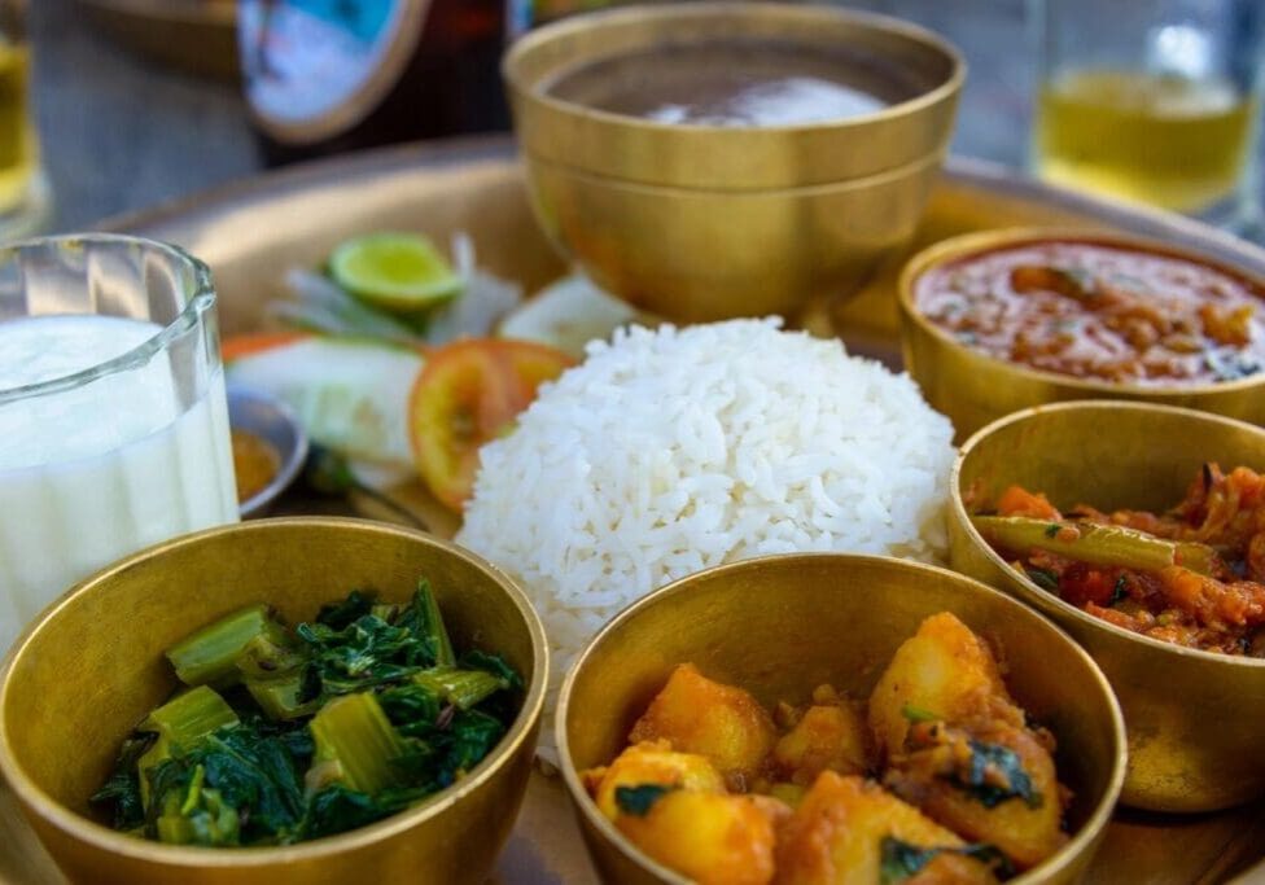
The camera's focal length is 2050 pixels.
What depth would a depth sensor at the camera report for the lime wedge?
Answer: 574mm
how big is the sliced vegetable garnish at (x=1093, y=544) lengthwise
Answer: 46mm
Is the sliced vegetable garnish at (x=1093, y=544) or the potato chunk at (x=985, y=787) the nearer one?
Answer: the potato chunk
